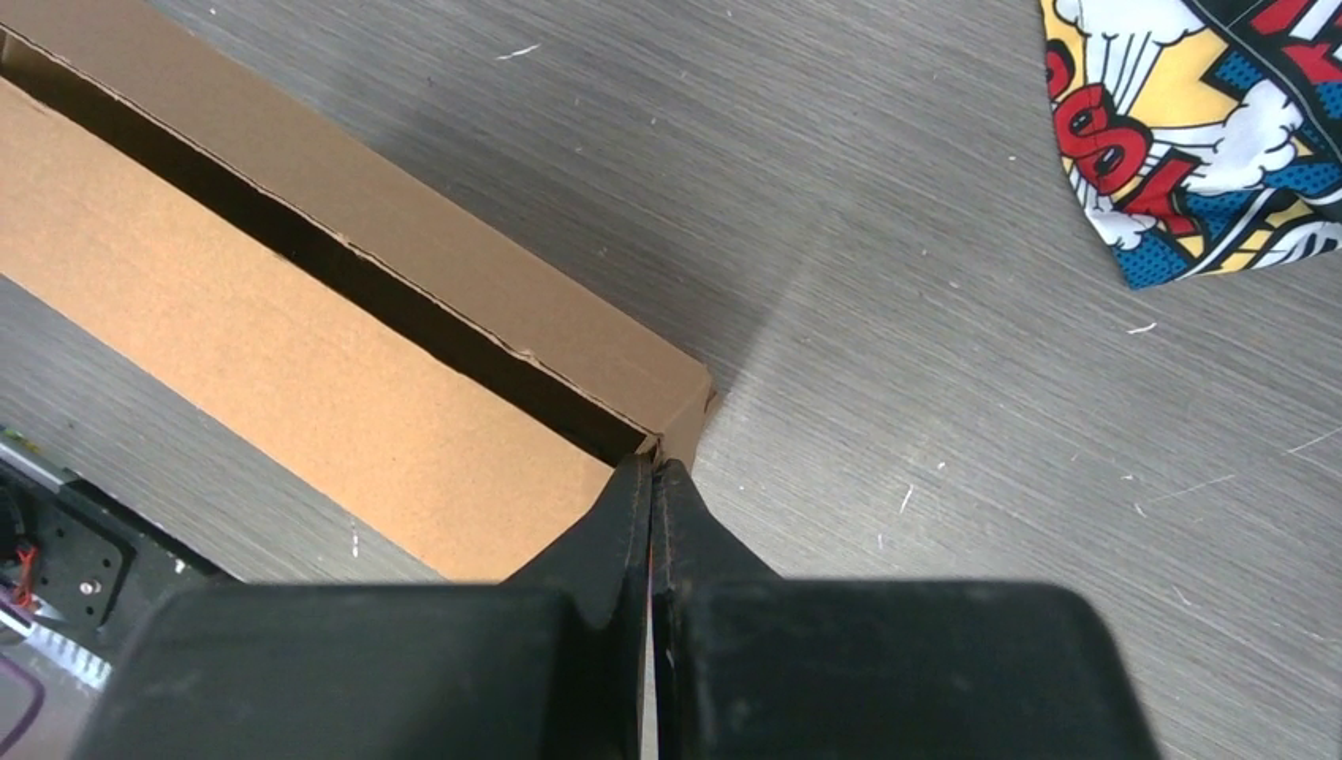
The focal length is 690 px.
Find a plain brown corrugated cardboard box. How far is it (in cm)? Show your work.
Location: (388, 347)
Edge pixels: (222, 421), (388, 165)
Size in pixels = √((388 − 222)² + (421 − 165)²) = 305 px
Actual size ≈ 9.5 cm
Depth = focal length × actual size / size in pixels = 690 × 9.5 / 305 = 21.5 cm
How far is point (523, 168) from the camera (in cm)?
37.1
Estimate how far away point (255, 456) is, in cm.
43.1
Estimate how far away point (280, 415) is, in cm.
20.8
